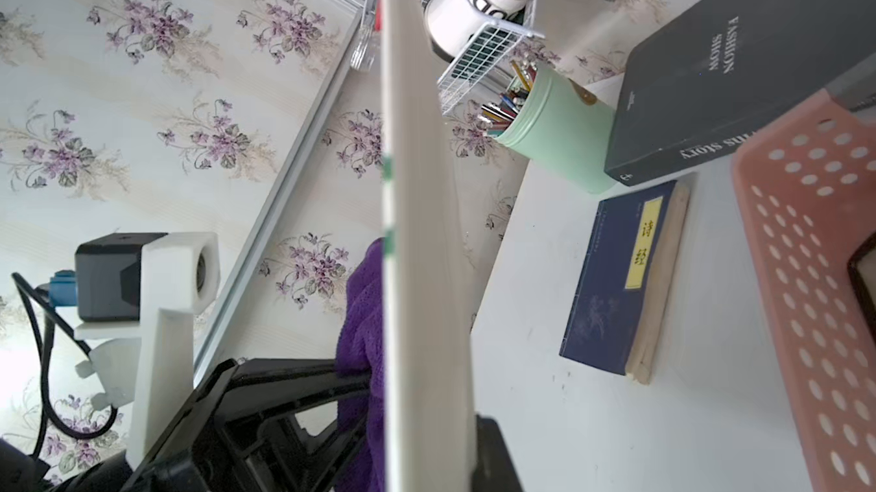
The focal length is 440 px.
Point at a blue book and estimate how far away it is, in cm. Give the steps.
Location: (621, 279)
Edges: (603, 370), (646, 188)
Apparent size = sqrt((646 - 603)^2 + (370 - 188)^2) = 187 px
Real size: about 18.6 cm
Distance = focal length * real size / apparent size = 440 * 18.6 / 187 = 43.8 cm
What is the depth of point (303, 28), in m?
0.775
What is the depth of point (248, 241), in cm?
68.2
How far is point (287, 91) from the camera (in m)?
0.759
